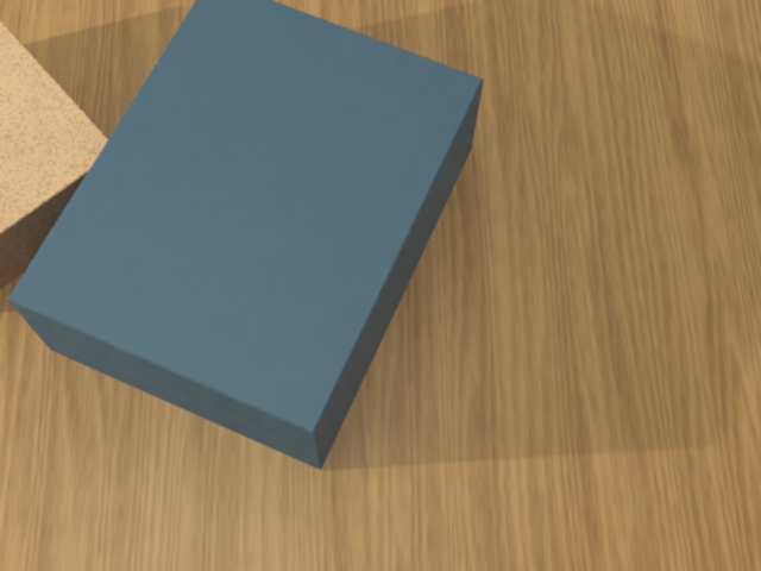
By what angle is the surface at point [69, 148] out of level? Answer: 0°
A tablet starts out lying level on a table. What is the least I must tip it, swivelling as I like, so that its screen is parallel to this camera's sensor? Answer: 23°
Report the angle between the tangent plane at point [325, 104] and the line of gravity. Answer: 90°
